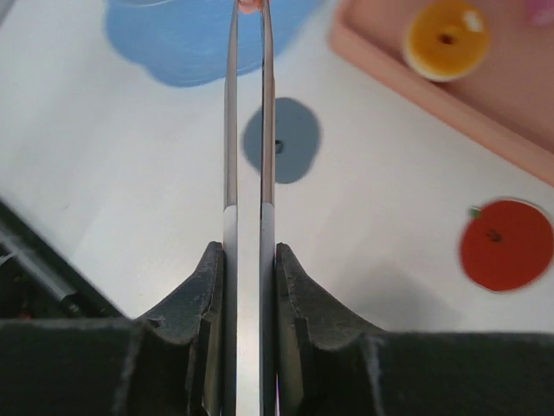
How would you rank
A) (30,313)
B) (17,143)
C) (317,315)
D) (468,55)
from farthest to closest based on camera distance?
(17,143)
(30,313)
(468,55)
(317,315)

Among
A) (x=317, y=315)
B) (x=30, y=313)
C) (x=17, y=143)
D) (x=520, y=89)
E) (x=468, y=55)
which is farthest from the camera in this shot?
(x=17, y=143)

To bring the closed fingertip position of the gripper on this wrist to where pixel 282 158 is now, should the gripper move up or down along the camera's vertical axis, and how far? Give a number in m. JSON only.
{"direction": "up", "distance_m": 0.069}

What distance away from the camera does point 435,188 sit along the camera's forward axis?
1.208 ft

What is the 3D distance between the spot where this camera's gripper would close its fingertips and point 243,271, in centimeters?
25.6

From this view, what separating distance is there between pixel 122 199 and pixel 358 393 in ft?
1.433

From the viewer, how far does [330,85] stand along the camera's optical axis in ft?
1.279

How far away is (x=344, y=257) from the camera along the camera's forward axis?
0.381 m

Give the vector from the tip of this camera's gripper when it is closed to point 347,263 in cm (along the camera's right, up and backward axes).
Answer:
(8.0, -3.9, -23.1)

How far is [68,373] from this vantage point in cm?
3.1

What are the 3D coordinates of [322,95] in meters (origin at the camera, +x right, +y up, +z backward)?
(0.047, 0.117, -0.391)

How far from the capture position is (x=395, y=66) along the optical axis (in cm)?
34.3

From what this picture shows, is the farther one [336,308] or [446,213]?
[446,213]

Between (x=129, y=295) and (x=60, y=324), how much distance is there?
16.75 inches

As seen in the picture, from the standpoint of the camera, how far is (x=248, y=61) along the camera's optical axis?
39.4cm

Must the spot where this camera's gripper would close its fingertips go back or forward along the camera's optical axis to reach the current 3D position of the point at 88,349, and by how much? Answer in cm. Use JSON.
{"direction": "back", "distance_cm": 11.7}

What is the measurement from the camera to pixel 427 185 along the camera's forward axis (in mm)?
370

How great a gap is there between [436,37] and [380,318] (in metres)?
0.261

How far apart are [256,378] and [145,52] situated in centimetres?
37.9

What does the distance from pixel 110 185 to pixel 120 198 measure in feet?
0.069

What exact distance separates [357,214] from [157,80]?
260 millimetres

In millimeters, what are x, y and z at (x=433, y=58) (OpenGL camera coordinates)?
(133, 127, -324)

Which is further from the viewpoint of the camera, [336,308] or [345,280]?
[345,280]

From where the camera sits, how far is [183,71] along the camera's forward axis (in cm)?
40.7

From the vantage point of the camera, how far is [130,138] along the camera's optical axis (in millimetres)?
429

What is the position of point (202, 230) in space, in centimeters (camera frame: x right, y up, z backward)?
(-8.2, -2.5, -40.8)

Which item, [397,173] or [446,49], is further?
[397,173]
